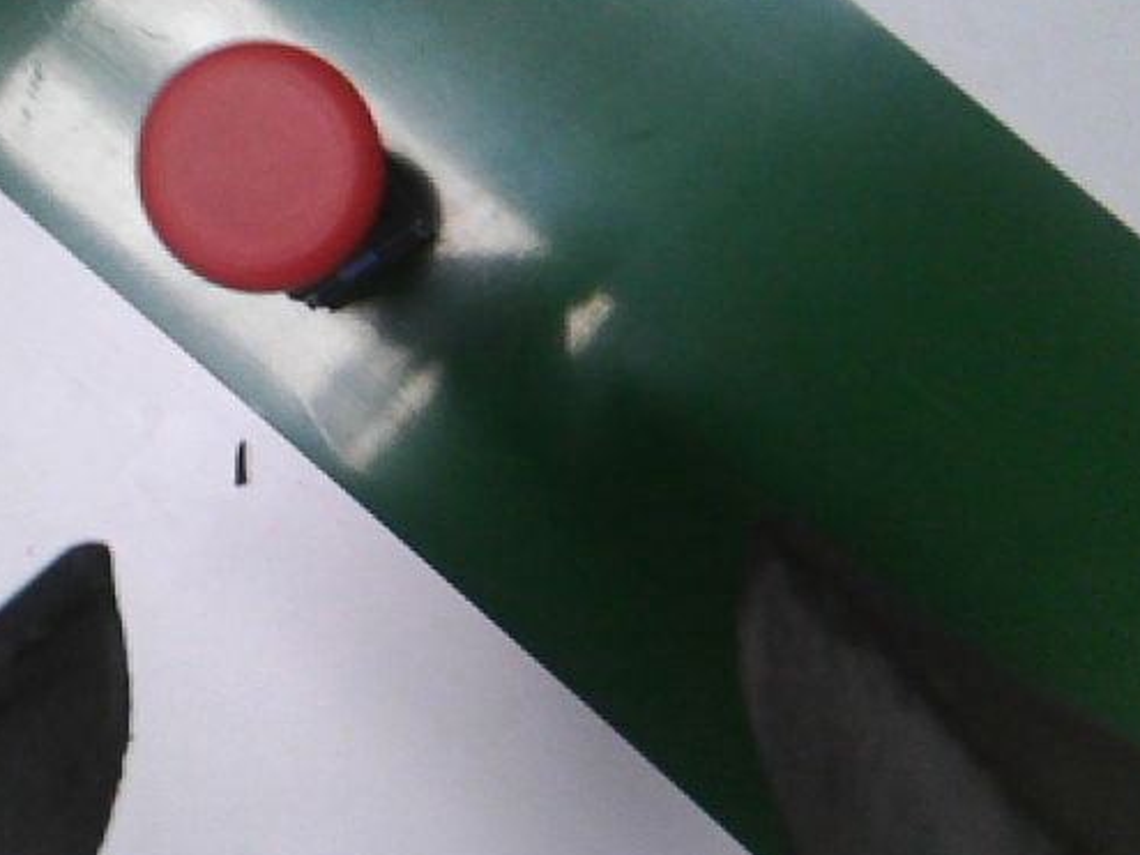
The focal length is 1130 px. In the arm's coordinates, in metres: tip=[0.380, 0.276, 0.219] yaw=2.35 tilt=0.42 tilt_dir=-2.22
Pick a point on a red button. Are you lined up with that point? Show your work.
Red button: at (261, 164)
Going straight down, the gripper lands at: (482, 490)
Offset right in the picture ≈ -0.023 m
Offset up in the picture ≈ 0.051 m
Picture right, in the arm's axes = (cos(yaw), sin(yaw)) = (cos(2.35), sin(2.35)) = (-0.703, 0.711)
Picture up, in the arm's axes = (-sin(yaw), cos(yaw)) = (-0.711, -0.703)
Move = offset right × picture right + offset up × picture up = -0.023 × (-0.703, 0.711) + 0.051 × (-0.711, -0.703) = (-0.020, -0.052) m
Target = tip + move = (0.380, 0.276) + (-0.020, -0.052) = (0.360, 0.224) m
Length of the move = √((-0.020)² + (-0.052)²) = 0.056 m
Lined up (within 0.02 m)? 0.056 ≥ 0.02, so no
